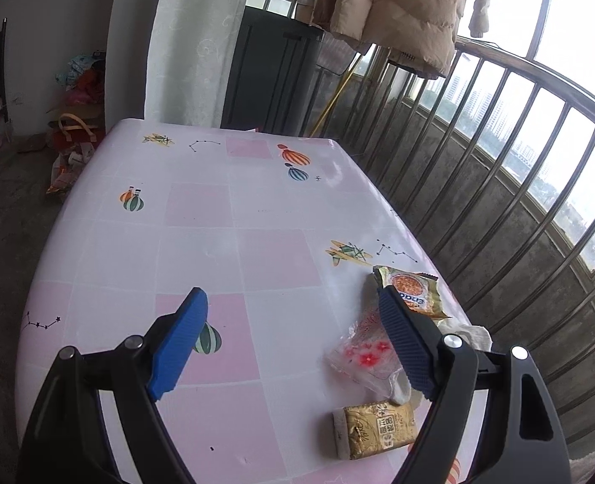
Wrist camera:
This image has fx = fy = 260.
Find the depth of the spot at [435, 25]. Give it in inches. 20.7 inches.
How far away does the spot at [139, 284] sit from the point where this was shot in inches? 9.3 inches.
What distance is the spot at [333, 353] from the camera at in inches? 9.9 inches.
